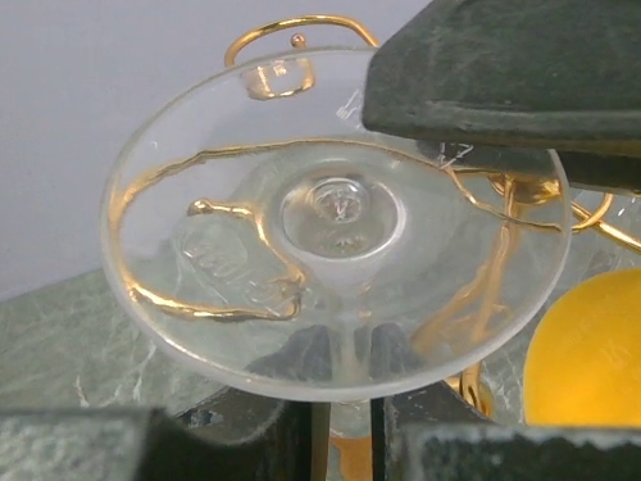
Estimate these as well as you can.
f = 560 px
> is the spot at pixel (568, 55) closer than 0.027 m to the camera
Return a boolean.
false
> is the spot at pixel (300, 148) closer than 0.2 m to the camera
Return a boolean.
true
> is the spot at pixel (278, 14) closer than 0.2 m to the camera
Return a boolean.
false
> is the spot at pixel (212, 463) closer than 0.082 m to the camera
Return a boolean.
true
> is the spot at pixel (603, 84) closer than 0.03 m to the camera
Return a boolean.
false
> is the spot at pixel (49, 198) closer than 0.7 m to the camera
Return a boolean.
true
